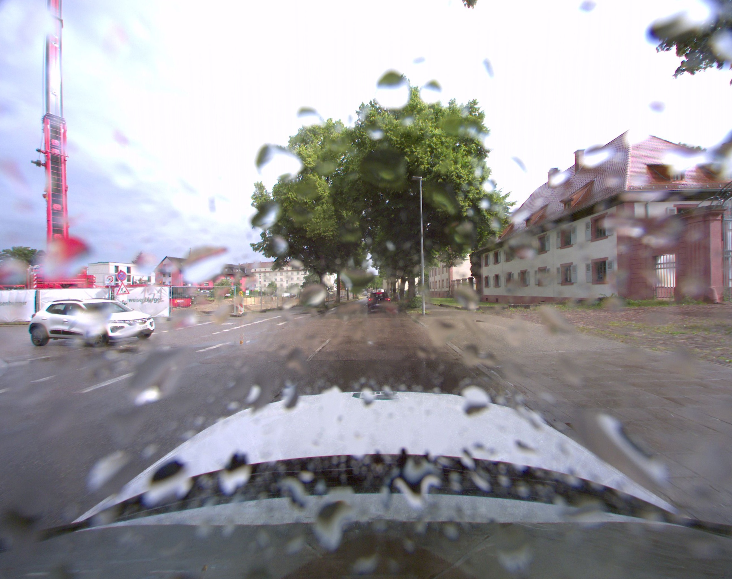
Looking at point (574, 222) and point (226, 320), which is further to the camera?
point (574, 222)

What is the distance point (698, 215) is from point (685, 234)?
108 centimetres

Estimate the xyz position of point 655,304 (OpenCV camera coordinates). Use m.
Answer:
(13.96, 0.80, 13.42)

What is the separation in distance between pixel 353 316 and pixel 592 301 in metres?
14.3

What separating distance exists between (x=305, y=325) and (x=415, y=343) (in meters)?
6.72

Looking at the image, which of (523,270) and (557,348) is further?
(523,270)

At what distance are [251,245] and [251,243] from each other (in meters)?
0.40

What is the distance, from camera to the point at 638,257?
53.0 feet

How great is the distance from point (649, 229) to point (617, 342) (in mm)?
13921

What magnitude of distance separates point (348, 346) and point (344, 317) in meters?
8.37

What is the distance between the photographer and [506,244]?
31.9m

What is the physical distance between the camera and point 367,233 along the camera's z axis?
35526 mm

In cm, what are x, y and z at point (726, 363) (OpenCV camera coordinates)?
(612, 128, 471)

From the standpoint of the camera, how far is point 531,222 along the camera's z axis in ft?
91.2

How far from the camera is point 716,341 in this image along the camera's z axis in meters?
6.07

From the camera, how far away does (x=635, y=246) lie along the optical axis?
53.7 feet

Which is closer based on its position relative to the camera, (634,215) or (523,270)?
(634,215)

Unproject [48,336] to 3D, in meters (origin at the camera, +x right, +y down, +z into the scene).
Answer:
(-10.68, 1.60, 9.07)

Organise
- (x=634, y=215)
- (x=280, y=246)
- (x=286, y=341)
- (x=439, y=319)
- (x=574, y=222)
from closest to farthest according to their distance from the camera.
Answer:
1. (x=286, y=341)
2. (x=439, y=319)
3. (x=634, y=215)
4. (x=574, y=222)
5. (x=280, y=246)

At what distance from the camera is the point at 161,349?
805 centimetres

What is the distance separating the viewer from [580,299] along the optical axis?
16827mm

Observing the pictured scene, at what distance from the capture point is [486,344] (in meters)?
7.19

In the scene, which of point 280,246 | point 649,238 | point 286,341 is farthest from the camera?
point 280,246
